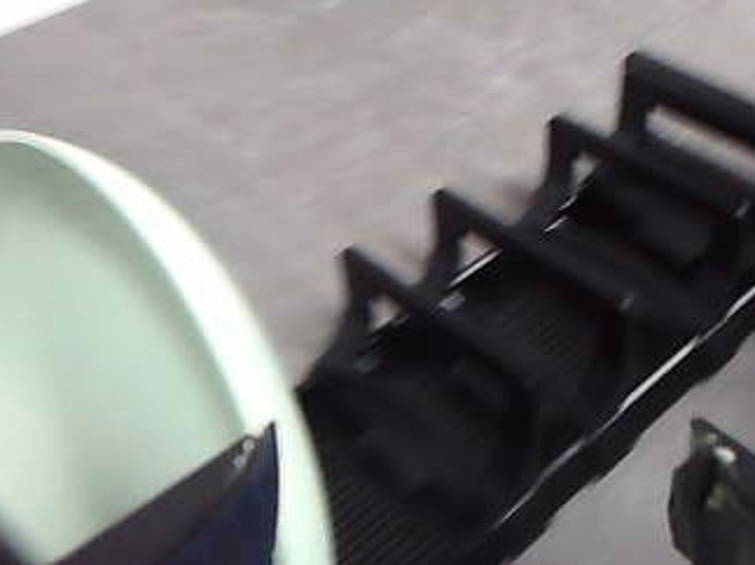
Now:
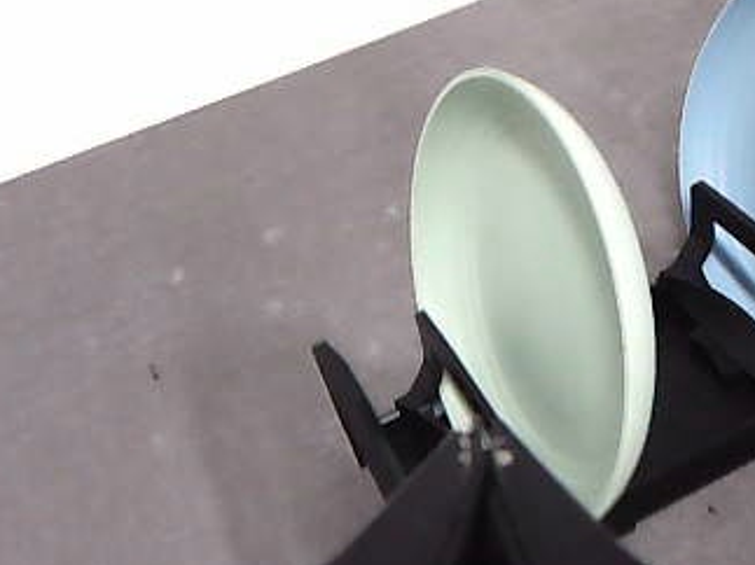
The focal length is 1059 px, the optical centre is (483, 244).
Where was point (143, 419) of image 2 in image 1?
out of view
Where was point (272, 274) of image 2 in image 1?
out of view
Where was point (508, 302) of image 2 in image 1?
[103, 452]
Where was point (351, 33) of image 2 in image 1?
out of view
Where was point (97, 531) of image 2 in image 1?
out of view
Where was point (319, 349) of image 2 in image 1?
out of view
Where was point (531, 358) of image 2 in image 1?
hidden
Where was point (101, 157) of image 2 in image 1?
out of view
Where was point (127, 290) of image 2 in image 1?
out of view
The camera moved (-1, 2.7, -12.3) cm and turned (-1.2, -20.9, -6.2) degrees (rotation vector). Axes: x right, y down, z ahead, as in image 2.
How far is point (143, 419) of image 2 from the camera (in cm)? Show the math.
In image 1: out of view, so can't triangulate
Depth ≈ 59.0 cm
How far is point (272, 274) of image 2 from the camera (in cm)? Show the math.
In image 1: out of view, so can't triangulate
Depth ≈ 66.1 cm
